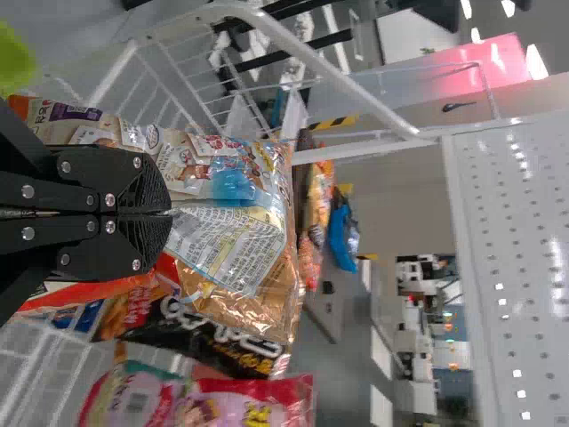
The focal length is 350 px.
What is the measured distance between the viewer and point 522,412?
283 mm

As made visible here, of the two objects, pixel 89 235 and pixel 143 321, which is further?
pixel 143 321

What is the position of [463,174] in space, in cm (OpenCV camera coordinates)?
(21.7, -4.6, 43.3)

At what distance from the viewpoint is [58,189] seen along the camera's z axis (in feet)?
0.353

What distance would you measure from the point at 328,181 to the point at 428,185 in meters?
0.647

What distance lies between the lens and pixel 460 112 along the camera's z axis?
192.9cm

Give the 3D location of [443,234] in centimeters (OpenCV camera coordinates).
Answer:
(94.5, 14.1, 213.4)

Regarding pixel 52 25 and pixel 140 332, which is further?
pixel 52 25

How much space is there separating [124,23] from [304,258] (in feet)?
4.525

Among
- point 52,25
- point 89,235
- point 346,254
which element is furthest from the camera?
point 346,254

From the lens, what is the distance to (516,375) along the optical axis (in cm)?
29.7

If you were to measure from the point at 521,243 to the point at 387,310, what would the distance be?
6123mm

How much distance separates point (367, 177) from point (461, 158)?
159.3cm

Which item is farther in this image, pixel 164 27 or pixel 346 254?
pixel 346 254

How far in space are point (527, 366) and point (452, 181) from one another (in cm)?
21.7

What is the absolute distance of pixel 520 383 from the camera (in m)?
0.293

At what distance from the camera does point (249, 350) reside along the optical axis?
341 mm

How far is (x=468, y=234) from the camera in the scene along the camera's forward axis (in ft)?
1.268

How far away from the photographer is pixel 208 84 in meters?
2.297

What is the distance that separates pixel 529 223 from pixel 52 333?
0.477 meters

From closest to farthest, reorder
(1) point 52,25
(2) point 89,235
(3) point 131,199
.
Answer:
(2) point 89,235 → (3) point 131,199 → (1) point 52,25

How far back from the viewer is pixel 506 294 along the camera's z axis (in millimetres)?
337

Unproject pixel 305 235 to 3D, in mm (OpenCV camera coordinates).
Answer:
(64, 91, 1336)
